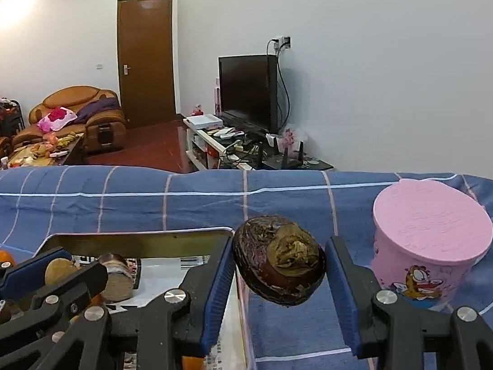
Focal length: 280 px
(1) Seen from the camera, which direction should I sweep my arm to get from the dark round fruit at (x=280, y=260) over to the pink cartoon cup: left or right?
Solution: right
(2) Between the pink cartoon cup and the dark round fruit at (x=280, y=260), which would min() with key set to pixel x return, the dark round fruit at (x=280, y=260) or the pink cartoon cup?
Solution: the dark round fruit
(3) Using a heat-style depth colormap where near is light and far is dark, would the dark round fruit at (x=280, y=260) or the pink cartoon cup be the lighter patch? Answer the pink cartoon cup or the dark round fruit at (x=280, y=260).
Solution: the dark round fruit
